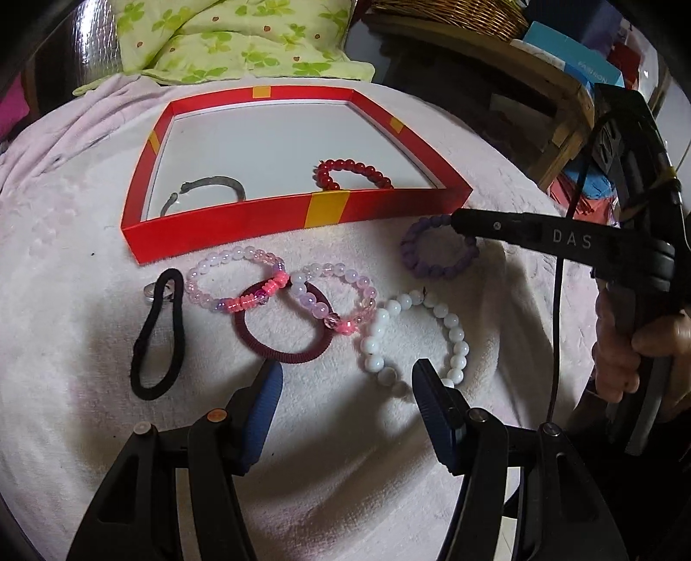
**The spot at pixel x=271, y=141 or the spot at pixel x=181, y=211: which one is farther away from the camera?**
the spot at pixel x=271, y=141

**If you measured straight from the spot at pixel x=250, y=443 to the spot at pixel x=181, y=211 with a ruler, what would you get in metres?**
0.161 m

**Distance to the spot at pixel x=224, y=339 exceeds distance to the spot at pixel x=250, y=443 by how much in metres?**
0.057 m

